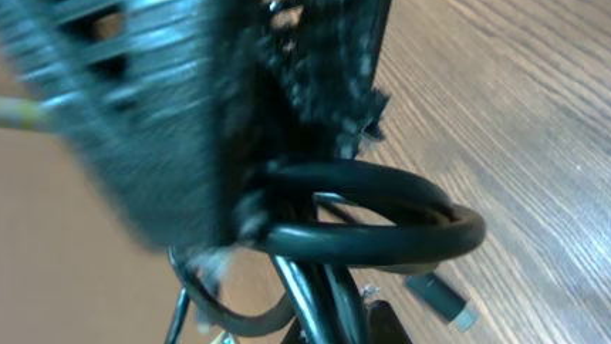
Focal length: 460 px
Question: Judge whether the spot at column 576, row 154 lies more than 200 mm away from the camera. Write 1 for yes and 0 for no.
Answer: 1

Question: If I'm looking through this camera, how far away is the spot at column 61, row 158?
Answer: around 781 mm

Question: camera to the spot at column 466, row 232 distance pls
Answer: around 76 mm

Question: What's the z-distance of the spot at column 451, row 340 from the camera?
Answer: around 407 mm

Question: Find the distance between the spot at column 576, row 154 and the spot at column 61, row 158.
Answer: around 743 mm

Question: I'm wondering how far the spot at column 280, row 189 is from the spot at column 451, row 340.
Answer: around 390 mm

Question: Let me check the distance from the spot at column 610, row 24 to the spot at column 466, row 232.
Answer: around 331 mm

